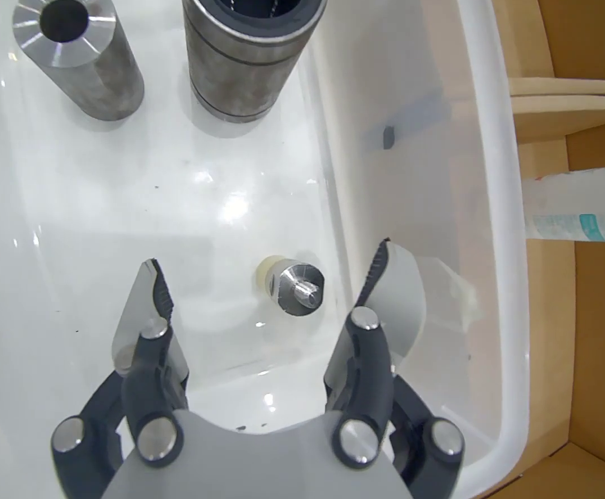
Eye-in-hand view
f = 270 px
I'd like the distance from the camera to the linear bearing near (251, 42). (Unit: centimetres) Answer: 8.7 cm
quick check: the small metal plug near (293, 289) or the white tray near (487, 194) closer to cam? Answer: The white tray
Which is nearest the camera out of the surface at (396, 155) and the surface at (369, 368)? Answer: The surface at (369, 368)
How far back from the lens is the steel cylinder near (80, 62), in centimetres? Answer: 8.6 cm
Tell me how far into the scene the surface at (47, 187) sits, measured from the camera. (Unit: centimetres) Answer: 12.3 cm
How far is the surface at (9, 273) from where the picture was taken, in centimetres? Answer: 11.8 cm
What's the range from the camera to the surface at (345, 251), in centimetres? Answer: 17.7 cm
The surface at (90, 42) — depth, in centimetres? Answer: 8.6 cm
